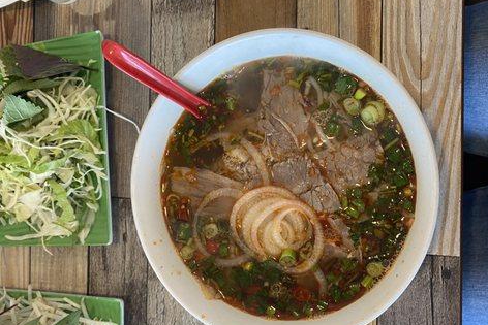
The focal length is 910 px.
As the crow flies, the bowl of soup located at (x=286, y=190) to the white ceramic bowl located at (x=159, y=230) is 3.8 inches.
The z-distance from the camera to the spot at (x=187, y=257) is 26.2 inches.
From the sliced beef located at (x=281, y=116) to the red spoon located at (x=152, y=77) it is 4.0 inches.
